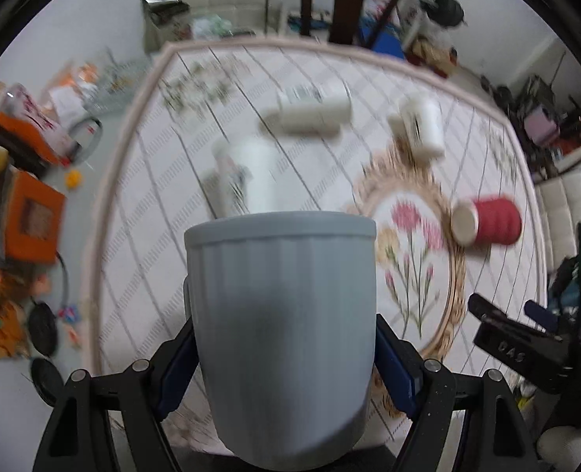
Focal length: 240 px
1. Report the depth value at the spot at (213, 117). I need it in inches.
12.4
2. From the camera, how far is the spot at (135, 282), in inches?
10.0
3. Depth order question: does the spot at (423, 391) come after the spot at (169, 303) going away from the camera? (yes/no)
No.
4. The spot at (171, 174) farther than the grey ribbed cup at (280, 322) by, in inches?
8.7
5. The spot at (243, 320) and the spot at (146, 180): which of them is farther from the lens?
spot at (146, 180)
6. What is the Euclidean distance between the grey ribbed cup at (280, 322) and the spot at (423, 391), in inches?
2.2
